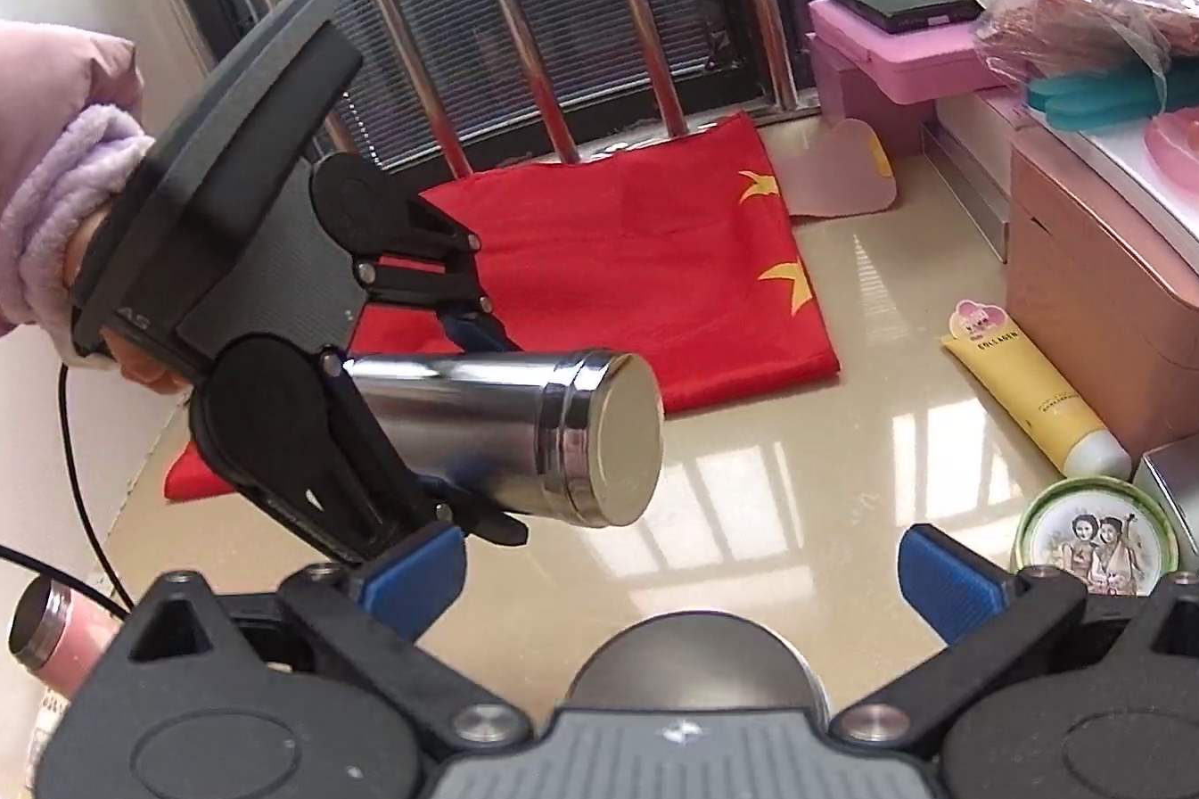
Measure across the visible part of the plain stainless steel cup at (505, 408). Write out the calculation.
Real span ≈ 5.5 cm
Edges: (504, 352), (507, 510)
Span in the image = √((507 − 504)² + (510 − 352)²) = 158 px
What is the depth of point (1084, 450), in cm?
28.1
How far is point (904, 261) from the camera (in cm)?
47.1
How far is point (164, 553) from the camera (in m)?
0.450
